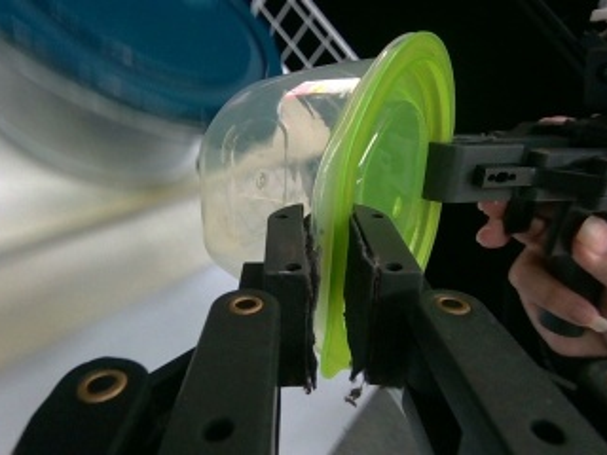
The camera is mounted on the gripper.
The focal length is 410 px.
Point x=293, y=361 lies at roughly 83 mm from the camera.
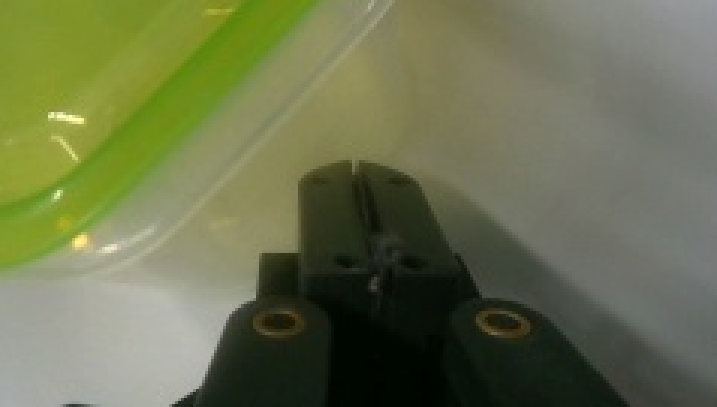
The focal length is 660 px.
Point x=598, y=315 lies at roughly 105 mm from the camera.
